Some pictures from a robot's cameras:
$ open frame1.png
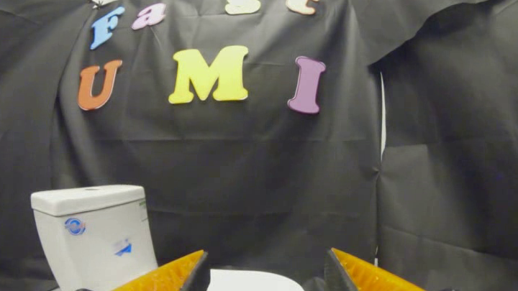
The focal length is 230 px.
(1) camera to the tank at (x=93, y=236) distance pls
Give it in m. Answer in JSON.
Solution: {"value_m": 0.393}
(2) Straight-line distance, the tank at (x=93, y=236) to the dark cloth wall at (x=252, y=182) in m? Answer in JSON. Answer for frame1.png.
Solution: {"value_m": 0.787}
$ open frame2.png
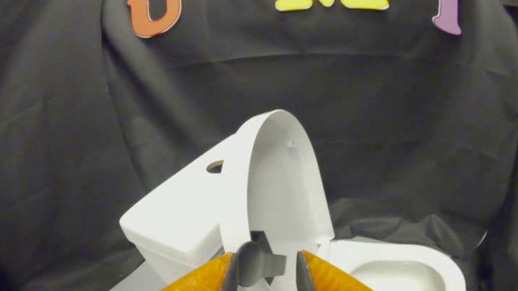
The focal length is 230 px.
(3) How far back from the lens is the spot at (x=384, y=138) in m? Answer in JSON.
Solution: {"value_m": 0.860}
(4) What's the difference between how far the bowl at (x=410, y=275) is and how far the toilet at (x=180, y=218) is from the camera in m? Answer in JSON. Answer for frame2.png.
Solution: {"value_m": 0.199}
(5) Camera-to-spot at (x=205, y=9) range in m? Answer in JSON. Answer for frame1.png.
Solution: {"value_m": 1.084}
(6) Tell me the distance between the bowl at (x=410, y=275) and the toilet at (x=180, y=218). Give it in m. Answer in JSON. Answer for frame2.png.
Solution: {"value_m": 0.632}
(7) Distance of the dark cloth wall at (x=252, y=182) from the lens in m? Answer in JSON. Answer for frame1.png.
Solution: {"value_m": 1.093}
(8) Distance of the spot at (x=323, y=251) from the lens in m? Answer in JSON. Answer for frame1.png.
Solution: {"value_m": 1.027}
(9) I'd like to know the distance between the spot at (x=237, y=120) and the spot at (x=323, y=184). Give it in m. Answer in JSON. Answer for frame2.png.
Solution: {"value_m": 0.509}
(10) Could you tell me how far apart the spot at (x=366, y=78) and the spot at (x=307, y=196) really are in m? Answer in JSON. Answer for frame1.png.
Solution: {"value_m": 0.708}
